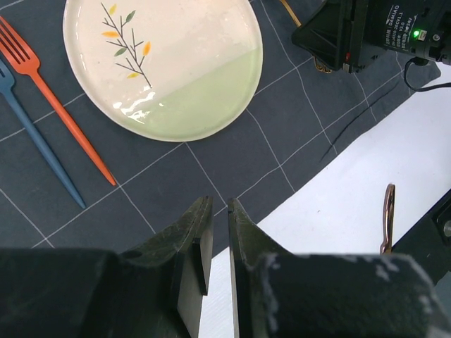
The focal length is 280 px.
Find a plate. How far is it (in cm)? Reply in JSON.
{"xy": [170, 68], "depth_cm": 30.1}
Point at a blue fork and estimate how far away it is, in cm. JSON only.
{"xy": [58, 169], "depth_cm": 27.2}
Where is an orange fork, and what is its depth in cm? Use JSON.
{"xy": [15, 48], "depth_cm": 25.3}
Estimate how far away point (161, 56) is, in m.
0.30
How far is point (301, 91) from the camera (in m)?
0.37
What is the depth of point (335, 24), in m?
0.26
